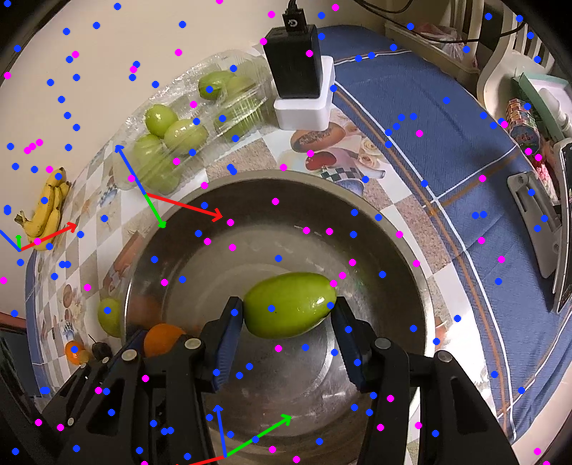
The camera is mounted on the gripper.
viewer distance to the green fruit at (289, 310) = 105 mm
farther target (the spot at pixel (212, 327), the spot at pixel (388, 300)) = the spot at pixel (388, 300)
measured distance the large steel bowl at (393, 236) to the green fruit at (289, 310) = 74 mm
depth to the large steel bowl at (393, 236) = 118 mm
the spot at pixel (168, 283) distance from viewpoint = 174 mm
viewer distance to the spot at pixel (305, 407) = 130 mm
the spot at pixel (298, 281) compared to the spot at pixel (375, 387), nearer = the spot at pixel (375, 387)
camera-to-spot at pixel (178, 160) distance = 180 mm
